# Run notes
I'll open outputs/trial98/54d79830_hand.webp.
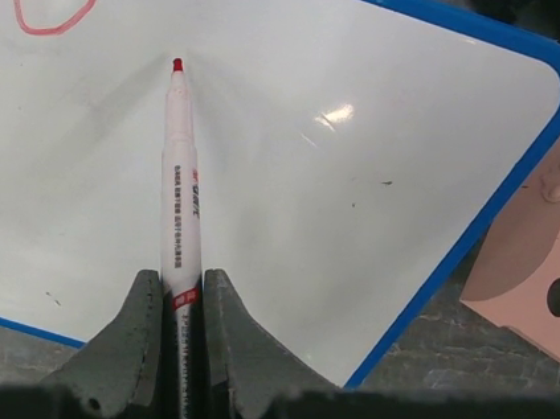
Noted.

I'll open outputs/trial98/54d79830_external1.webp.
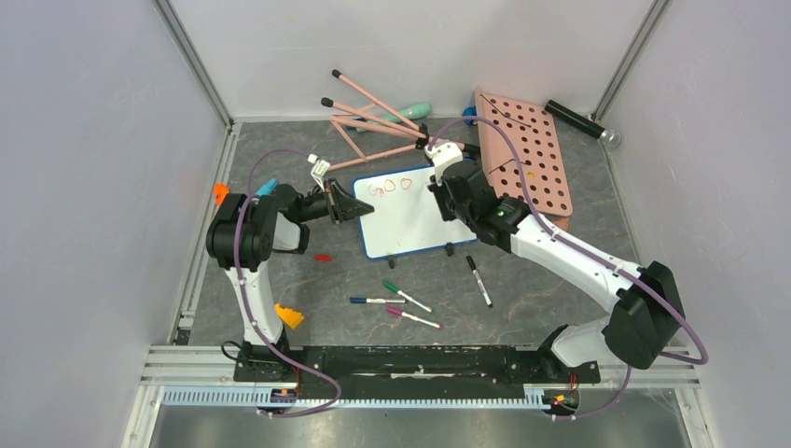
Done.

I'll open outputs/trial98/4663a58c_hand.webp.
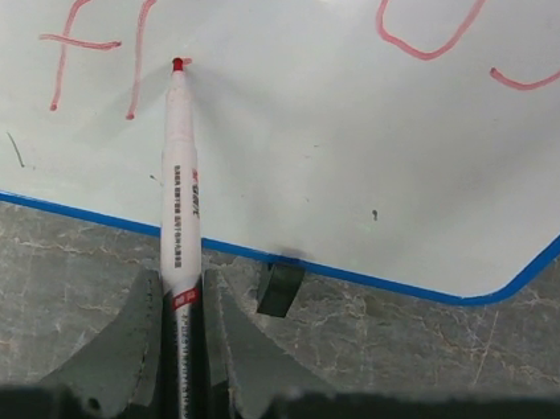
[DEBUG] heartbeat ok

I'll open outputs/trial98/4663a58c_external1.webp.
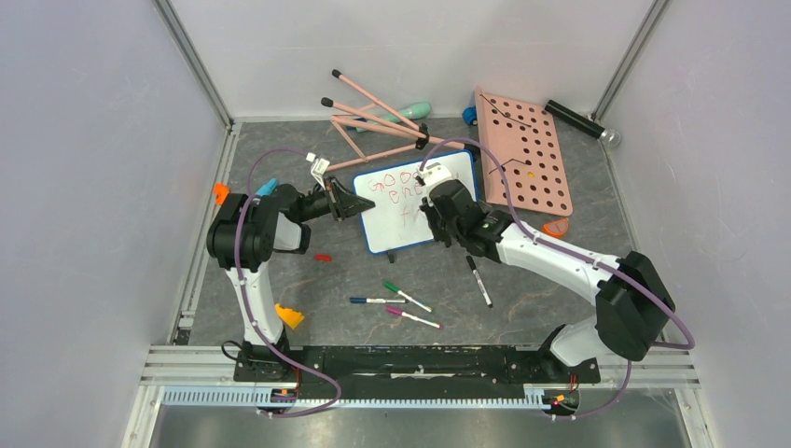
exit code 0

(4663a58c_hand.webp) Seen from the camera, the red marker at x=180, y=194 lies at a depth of 14.8cm.
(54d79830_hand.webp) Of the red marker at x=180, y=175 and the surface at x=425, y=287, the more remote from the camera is the surface at x=425, y=287.
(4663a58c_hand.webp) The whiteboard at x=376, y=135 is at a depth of 20.3cm.
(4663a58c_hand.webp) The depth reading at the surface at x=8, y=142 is 21.0cm.
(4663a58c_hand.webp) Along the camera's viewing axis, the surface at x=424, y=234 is 24.0cm out.
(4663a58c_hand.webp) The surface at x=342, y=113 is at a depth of 19.6cm.
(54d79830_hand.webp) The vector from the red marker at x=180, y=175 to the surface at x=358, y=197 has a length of 8.4cm.
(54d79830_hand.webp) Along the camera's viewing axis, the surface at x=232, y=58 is 18.5cm out.
